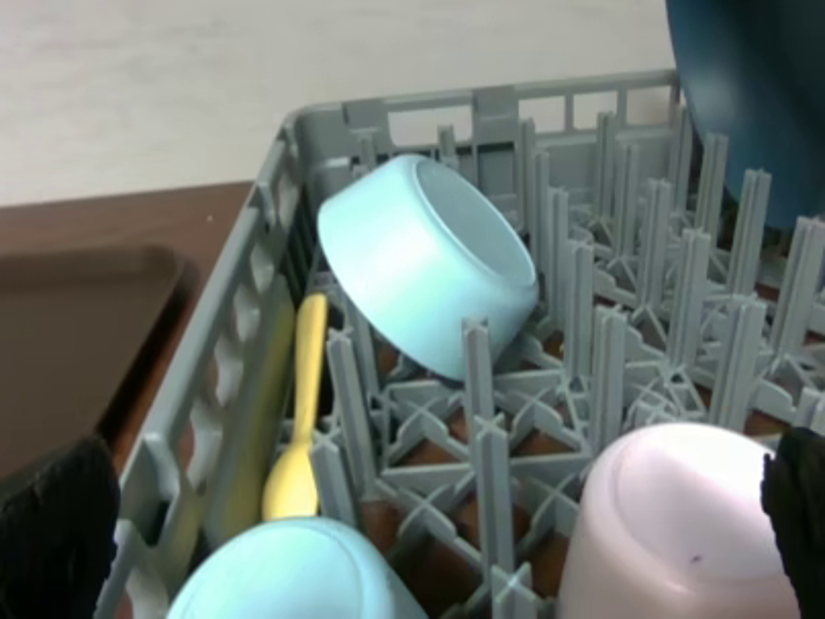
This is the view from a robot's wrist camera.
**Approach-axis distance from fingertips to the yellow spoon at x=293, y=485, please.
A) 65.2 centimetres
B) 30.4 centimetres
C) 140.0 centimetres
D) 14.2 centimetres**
D

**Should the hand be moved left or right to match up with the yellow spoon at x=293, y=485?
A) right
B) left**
B

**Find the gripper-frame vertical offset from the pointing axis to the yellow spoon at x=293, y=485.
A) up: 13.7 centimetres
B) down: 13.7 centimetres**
B

